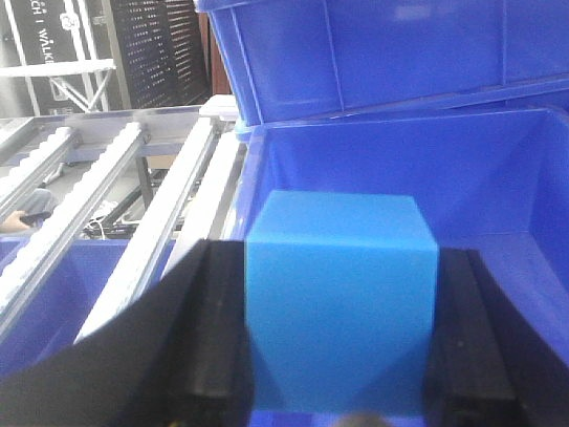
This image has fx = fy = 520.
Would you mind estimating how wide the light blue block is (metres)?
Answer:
0.036 m
